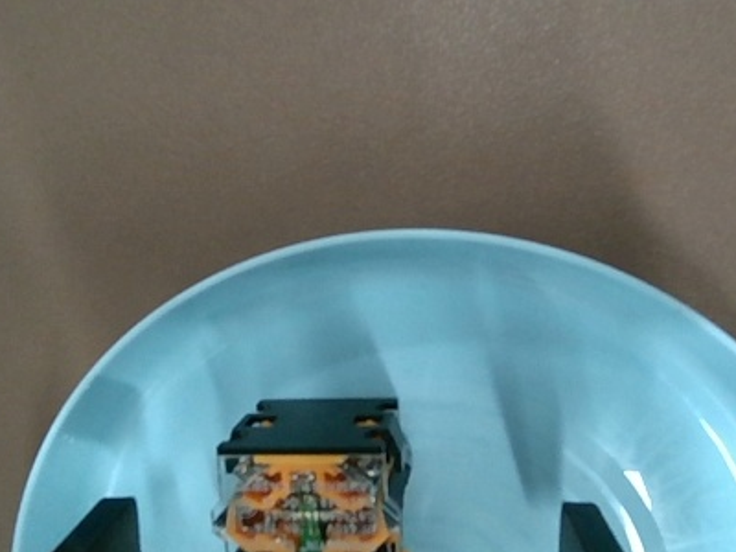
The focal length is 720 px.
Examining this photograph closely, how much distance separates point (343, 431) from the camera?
14.6 cm

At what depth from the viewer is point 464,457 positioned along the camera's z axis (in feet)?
0.530

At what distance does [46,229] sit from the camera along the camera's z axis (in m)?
0.168

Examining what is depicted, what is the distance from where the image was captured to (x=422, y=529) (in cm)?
16.7

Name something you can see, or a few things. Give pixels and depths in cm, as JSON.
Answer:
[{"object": "orange switch", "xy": [311, 532], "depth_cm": 14.1}]

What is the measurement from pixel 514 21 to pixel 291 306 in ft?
0.249

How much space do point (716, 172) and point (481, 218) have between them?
5.0 centimetres

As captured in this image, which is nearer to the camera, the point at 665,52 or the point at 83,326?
the point at 665,52

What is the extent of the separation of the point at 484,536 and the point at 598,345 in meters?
0.053

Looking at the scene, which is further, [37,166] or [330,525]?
[37,166]

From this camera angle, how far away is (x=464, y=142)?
5.95 inches

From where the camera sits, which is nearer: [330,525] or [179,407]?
[330,525]

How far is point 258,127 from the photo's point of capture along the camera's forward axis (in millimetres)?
157

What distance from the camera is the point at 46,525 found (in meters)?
0.167

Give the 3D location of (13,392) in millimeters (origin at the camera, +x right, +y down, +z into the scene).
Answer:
(-87, 29, 178)

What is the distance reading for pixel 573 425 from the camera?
0.511ft

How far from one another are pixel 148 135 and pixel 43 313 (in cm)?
5.1

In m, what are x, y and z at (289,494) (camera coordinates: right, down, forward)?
(-0.015, 0.043, 0.141)
